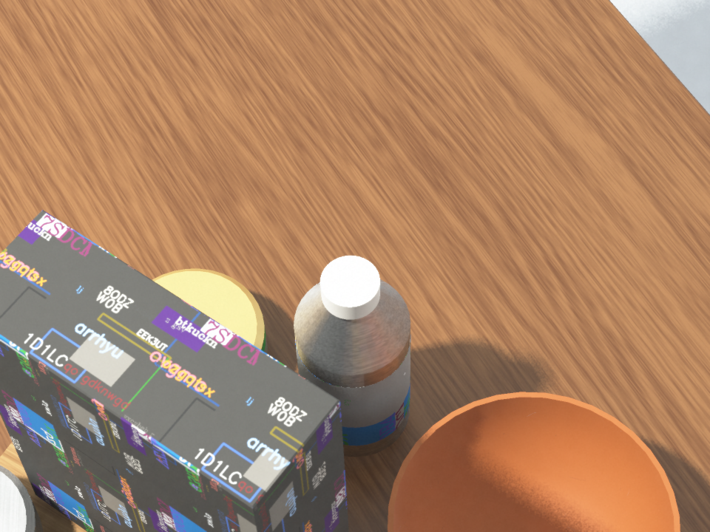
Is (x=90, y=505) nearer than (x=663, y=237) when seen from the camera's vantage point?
Yes

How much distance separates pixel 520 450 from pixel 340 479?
163 millimetres

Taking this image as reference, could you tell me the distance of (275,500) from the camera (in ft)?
2.512

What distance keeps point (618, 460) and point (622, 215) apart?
7.37 inches

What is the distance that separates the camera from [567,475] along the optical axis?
966mm

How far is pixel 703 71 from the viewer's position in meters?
2.207

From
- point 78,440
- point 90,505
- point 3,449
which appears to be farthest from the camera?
point 3,449

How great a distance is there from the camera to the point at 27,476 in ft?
3.158

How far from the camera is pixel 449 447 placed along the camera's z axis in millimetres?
949

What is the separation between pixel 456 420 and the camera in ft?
3.080

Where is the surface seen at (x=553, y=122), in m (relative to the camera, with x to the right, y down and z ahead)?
(0.125, -0.091, 1.109)

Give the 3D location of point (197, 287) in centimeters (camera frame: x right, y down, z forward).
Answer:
(-9.0, 1.3, 101.2)

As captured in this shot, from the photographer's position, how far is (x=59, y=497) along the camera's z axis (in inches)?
37.48

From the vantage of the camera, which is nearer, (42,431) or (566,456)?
(42,431)

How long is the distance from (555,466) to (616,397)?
68 millimetres

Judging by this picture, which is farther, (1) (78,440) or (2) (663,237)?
(2) (663,237)

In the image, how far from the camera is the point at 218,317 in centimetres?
100.1

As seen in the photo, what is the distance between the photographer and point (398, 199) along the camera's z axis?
3.550ft

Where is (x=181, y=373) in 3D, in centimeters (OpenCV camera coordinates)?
(-7.7, 4.8, 77.8)

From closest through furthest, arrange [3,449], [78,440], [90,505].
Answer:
[78,440]
[90,505]
[3,449]

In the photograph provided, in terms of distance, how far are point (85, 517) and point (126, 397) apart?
7.79 inches

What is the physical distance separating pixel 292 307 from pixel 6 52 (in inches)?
10.70

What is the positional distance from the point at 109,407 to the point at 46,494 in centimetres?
21.4
